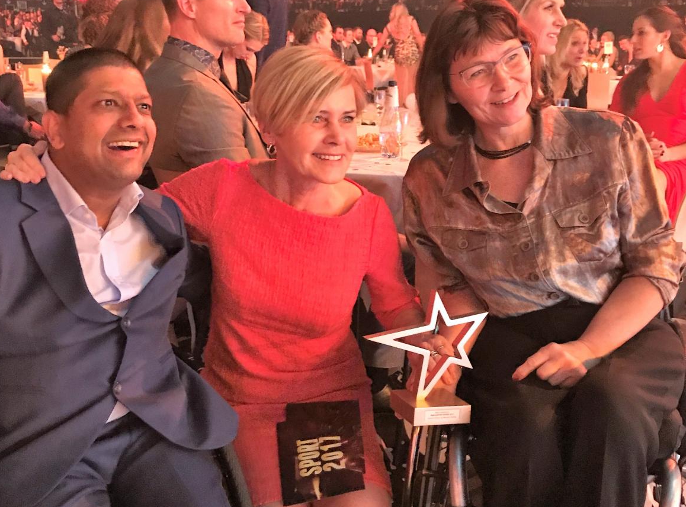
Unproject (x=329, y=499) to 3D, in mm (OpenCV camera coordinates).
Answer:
(-33, 612, 1782)

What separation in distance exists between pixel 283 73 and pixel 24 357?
0.92m

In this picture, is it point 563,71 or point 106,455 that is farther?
point 563,71

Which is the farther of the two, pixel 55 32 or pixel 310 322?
pixel 55 32

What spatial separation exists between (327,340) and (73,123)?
0.86 meters

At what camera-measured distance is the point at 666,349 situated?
178cm

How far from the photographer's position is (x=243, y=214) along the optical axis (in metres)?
1.93

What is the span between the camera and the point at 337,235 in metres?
1.92

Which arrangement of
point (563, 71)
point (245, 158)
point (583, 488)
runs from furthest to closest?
point (563, 71) → point (245, 158) → point (583, 488)

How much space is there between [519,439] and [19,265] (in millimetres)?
1142

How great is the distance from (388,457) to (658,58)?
297 centimetres

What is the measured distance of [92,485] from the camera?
5.11 ft

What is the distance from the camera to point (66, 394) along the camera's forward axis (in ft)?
5.01

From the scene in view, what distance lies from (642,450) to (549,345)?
12.1 inches

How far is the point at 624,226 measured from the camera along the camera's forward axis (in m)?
1.86

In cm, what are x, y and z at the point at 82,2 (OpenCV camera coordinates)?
(-315, -304, 864)

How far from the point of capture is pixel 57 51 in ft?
28.1

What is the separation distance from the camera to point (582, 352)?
5.68 feet

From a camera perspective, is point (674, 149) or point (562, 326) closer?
point (562, 326)

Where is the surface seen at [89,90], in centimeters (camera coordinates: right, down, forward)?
(-57, -37, 161)

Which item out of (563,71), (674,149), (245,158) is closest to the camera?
(245,158)

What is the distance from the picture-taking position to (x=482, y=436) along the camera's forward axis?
1714 millimetres

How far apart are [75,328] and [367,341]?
3.06 ft
